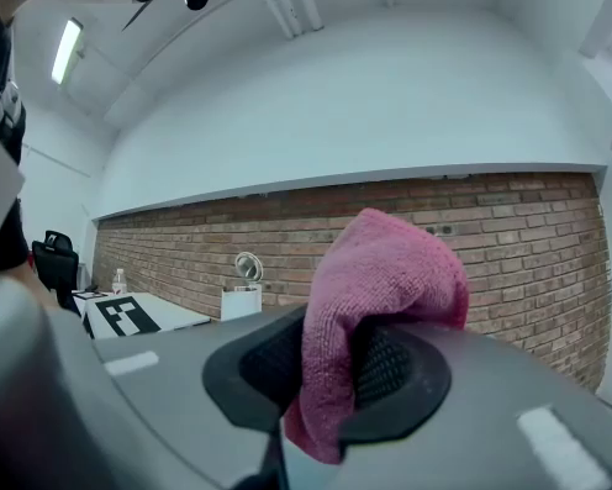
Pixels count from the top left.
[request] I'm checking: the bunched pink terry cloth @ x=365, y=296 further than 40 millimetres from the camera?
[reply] Yes.
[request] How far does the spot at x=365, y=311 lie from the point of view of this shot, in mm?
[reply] 79 millimetres.
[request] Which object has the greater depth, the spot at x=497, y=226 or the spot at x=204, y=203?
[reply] The spot at x=204, y=203.
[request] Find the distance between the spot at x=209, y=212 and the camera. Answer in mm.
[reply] 1118 millimetres.
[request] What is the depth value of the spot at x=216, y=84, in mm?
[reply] 1162 millimetres.
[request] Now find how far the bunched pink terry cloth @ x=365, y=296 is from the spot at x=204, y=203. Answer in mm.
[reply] 1309 millimetres.
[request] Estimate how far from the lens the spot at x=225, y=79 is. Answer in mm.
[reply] 1130 millimetres.
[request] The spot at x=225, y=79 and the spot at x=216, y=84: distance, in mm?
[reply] 94 millimetres.
